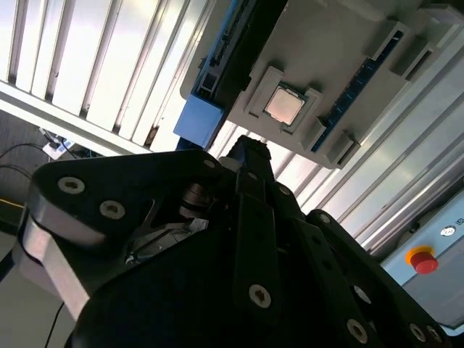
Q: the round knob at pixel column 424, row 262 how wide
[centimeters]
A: 2.8 centimeters
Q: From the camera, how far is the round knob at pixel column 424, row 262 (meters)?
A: 0.365 meters
